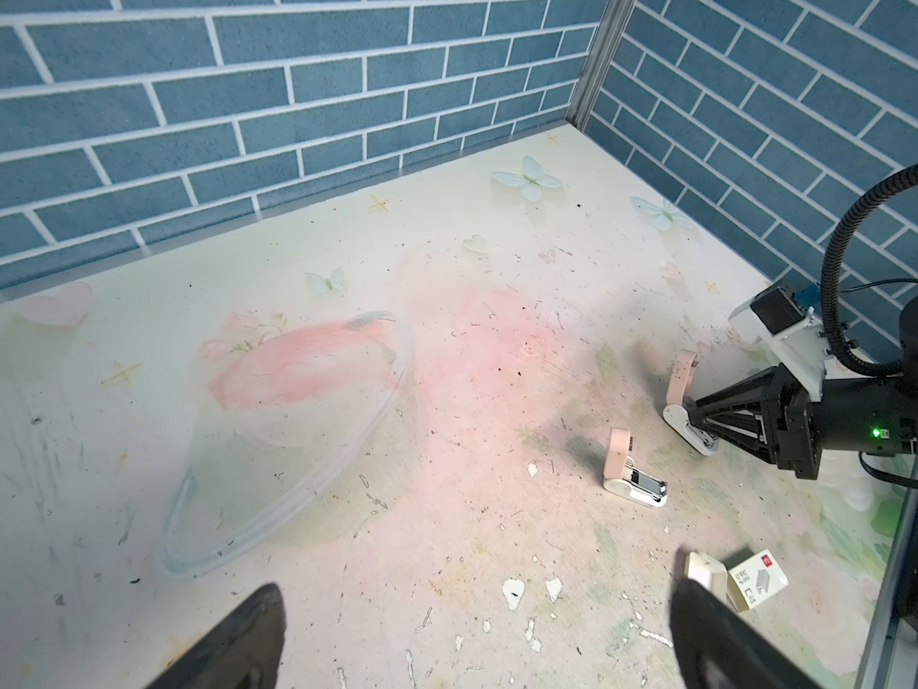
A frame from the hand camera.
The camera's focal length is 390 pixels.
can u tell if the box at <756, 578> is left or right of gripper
right
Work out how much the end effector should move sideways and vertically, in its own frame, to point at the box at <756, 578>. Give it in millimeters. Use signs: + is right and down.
(255, 222)
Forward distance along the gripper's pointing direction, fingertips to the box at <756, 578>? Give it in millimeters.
170
